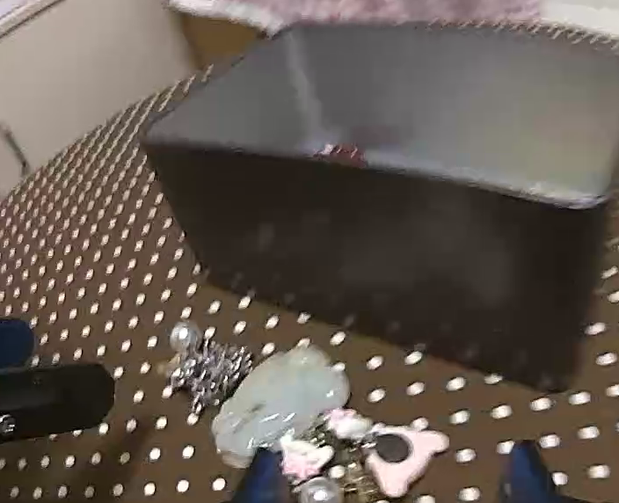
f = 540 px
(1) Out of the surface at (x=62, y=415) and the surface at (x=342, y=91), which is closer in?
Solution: the surface at (x=62, y=415)
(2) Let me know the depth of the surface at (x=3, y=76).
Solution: 75.0 centimetres
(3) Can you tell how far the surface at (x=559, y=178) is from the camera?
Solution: 20.0 centimetres
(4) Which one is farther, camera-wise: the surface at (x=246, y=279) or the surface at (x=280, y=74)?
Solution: the surface at (x=280, y=74)
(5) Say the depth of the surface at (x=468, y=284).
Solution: 13.5 centimetres
